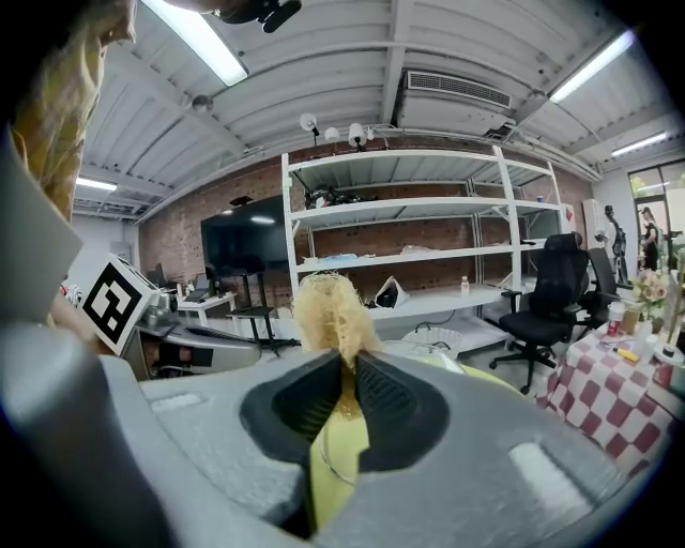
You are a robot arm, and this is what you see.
Input: does the scrubber at pixel (325, 308) sit closer to the lens than pixel (236, 314) does
Output: Yes
Input: Depth to pixel (199, 236), please.
Output: ~202 cm
Input: Is pixel (489, 194) nearer to the camera than pixel (452, 153), or the other way round?
Output: Pixel (452, 153)
Input: So how far away from us is pixel (347, 120) in this picture?
Output: ~171 cm
Input: In three-dimensional space, how far apart are pixel (452, 153) and the scrubber at pixel (325, 308)?
Output: ~170 cm
Input: Calculate the distance from pixel (347, 120) to pixel (489, 194).
Output: ~217 cm
Input: Give me the depth of pixel (447, 138).
Output: ~165 cm
Input: need distance pixel (447, 138) to pixel (236, 314)
Output: ~343 cm
